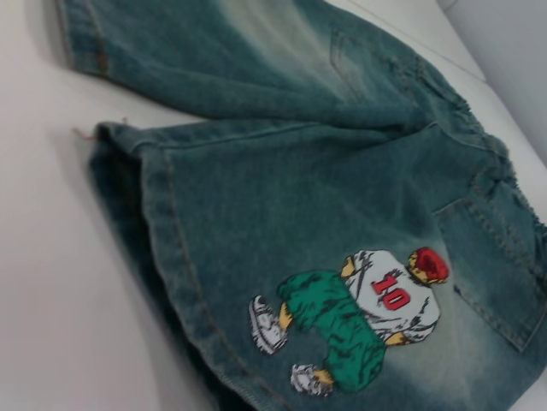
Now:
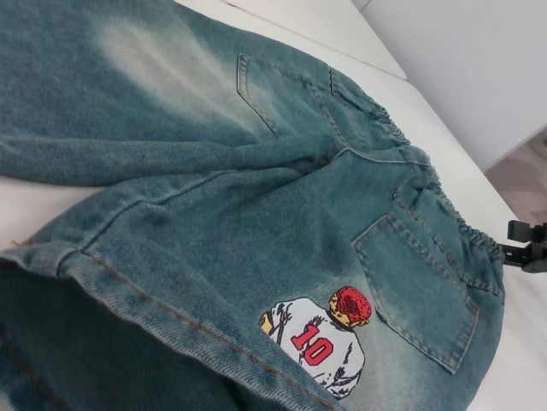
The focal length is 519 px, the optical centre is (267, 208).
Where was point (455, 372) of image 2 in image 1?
[522, 350]
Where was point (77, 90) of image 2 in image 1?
[199, 36]
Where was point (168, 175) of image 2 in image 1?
[272, 118]
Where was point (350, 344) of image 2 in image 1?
[427, 298]
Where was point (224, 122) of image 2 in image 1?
[319, 86]
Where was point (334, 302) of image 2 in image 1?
[413, 259]
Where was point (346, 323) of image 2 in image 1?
[424, 279]
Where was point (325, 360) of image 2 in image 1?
[402, 308]
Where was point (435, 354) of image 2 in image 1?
[504, 330]
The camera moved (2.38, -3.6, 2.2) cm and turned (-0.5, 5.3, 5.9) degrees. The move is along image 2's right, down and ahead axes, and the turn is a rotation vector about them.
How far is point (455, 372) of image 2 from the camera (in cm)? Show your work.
Same point in image 1: (522, 350)
Lens distortion: small
With the camera's turn undone = (522, 350) rotated by (0.5, -5.3, -5.9) degrees = (477, 316)
Shift in y = 316 - 372 = -56 px
Pixels from centre = 316 - 208 = 108 px
Depth = (focal length × move down - pixels from centre × move ahead) / shift = (519 × (-3.6) - 108 × 2.2) / (-56) = (-1868.4 - 237.6) / (-56) = -2106 / (-56) = 37.6 cm
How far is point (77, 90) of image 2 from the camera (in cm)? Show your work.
Same point in image 1: (199, 36)
Lens distortion: small
With the camera's turn undone = (199, 36) rotated by (0.5, -5.3, -5.9) degrees = (131, 38)
Shift in x = 131 - 77 = 54 px
Pixels from centre = 131 - 267 = -136 px
Depth = (focal length × move right - pixels from centre × move ahead) / shift = (519 × 2.38 - (-136) × 2.2) / 54 = (1235.22 - (-299.2)) / 54 = 1534.42 / 54 = 28.4 cm
